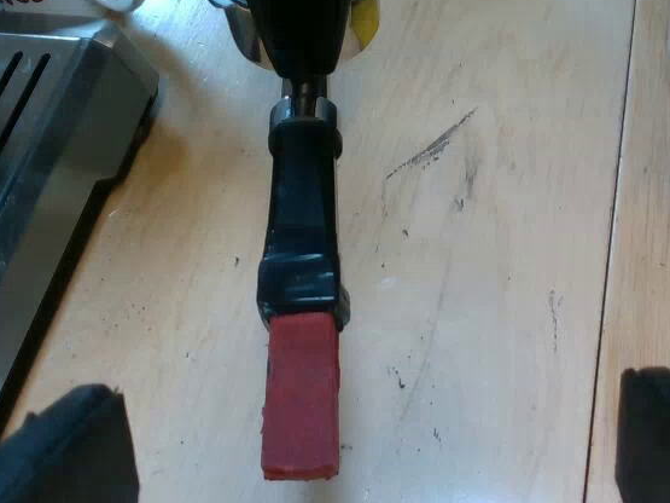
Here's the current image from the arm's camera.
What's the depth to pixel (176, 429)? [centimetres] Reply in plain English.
The estimated depth of pixel (176, 429) from the camera is 32.5 centimetres.
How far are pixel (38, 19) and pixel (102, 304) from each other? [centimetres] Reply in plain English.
The actual distance between pixel (38, 19) and pixel (102, 304) is close to 15.4 centimetres.
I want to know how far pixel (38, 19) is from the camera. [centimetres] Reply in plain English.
The camera is separated from pixel (38, 19) by 39.2 centimetres.
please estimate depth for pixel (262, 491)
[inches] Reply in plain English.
The camera sees pixel (262, 491) at a depth of 12.1 inches.
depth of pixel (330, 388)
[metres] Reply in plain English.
Relative to the camera, pixel (330, 388) sits at a depth of 0.194 metres.
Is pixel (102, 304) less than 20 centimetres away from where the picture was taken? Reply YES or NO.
NO
